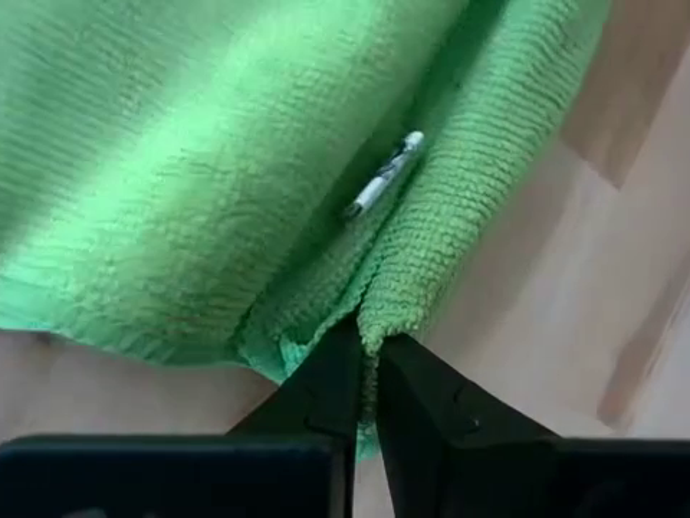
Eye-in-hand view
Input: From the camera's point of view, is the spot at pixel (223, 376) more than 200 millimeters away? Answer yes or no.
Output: No
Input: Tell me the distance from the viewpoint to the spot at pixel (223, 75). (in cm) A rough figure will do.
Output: Around 9 centimeters
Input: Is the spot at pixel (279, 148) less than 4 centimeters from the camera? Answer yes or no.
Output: No
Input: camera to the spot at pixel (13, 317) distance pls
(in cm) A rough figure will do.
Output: Around 8 centimeters
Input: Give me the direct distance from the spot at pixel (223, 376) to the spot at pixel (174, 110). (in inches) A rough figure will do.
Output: Around 2 inches
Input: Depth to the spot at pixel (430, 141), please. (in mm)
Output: Around 103 millimeters
